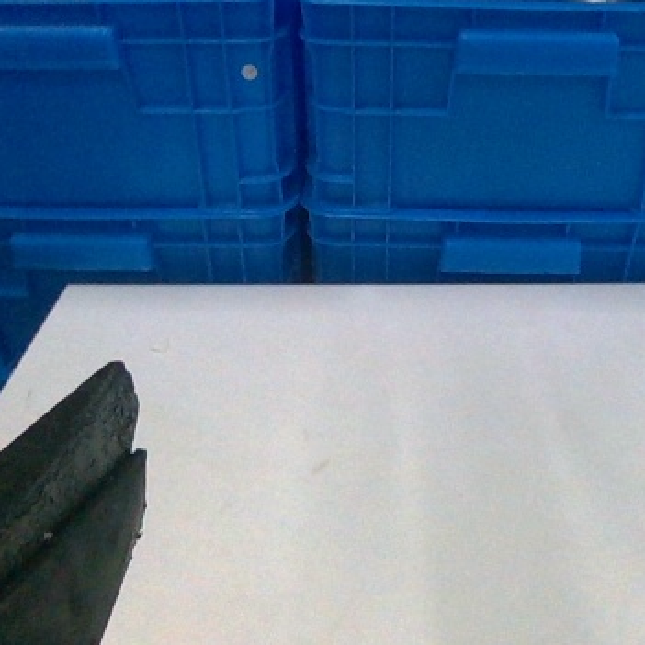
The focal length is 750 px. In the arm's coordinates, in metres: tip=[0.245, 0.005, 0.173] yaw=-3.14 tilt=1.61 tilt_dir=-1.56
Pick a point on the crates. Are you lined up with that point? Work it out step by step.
Crates: at (533, 96)
Where the gripper would land if lowered straight down: below the image
Offset right in the image ~ 0.092 m
Offset up in the image ~ 0.408 m
Image right, in the arm's axes = (cos(yaw), sin(yaw)) = (cos(-3.14), sin(-3.14)) = (-1.000, -0.002)
Image up, in the arm's axes = (-sin(yaw), cos(yaw)) = (0.002, -1.000)
Move = offset right * image right + offset up * image up = 0.092 * (-1.000, -0.002) + 0.408 * (0.002, -1.000) = (-0.091, -0.408) m
New position = tip + move = (0.245, 0.005) + (-0.091, -0.408) = (0.154, -0.403) m
Length of the move = sqrt((-0.091)**2 + (-0.408)**2) = 0.418 m
Lined up (within 0.02 m)? 0.418 >= 0.02, so no
